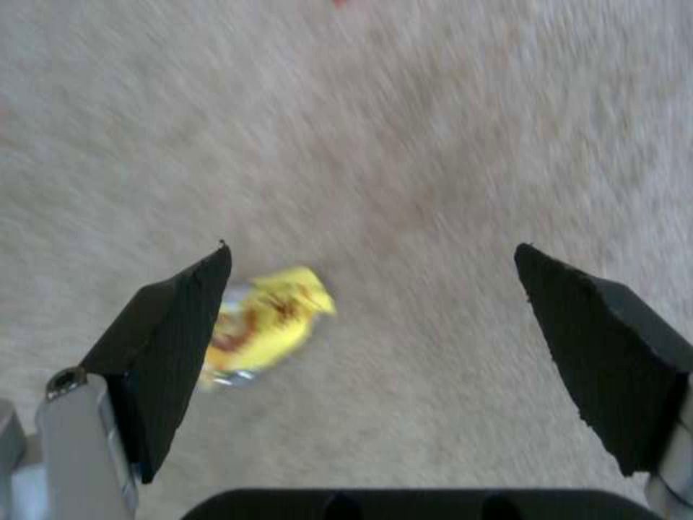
So how far away from us is pixel (265, 314) in this picture? A rough figure will do.
Answer:
23 cm
So how far away from us is pixel (14, 280) in this picture? A rough figure will do.
Answer:
25 cm
So how far away from us is pixel (130, 196) in this picture? A rough figure will do.
Answer:
25 cm
So how far away from us is pixel (345, 57) in this picture? A rough figure will do.
Answer:
25 cm
So how far away from us is pixel (81, 335) in this picture? A rough figure will do.
Answer:
24 cm
So how far away from us is pixel (463, 39) in this picture? A rough figure will do.
Answer:
25 cm
